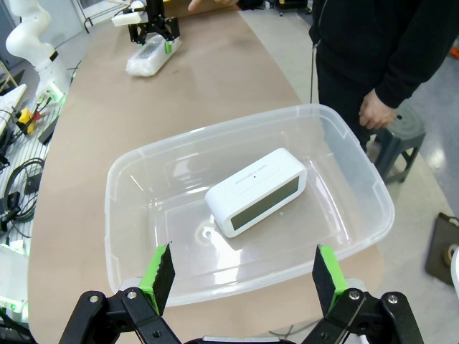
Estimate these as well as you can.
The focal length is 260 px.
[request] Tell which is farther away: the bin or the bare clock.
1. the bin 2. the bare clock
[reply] 1
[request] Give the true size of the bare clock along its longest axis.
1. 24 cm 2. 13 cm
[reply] 2
